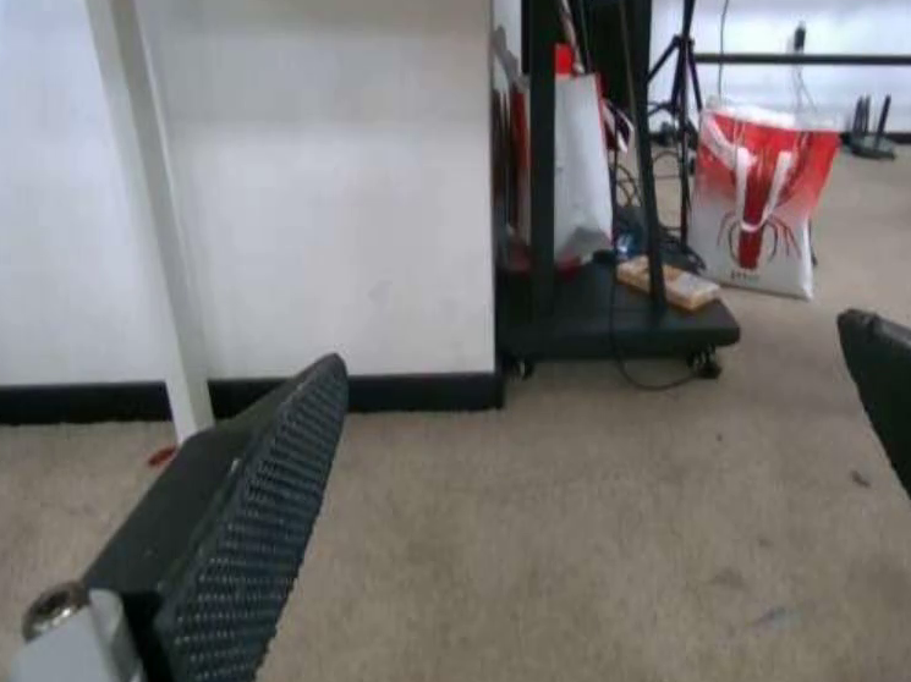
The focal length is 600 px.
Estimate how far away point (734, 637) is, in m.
0.60
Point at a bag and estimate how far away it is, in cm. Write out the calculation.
Position in the image: (766, 161)
Edges: (694, 187), (815, 208)
Apparent size = √((815 − 694)² + (208 − 187)²) = 123 px
Physical size ≈ 25.4 cm
Distance from the camera = focal length × physical size ÷ apparent size = 600 × 25.4 ÷ 123 = 123.9 cm
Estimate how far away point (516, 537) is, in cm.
71.8
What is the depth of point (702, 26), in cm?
279.8
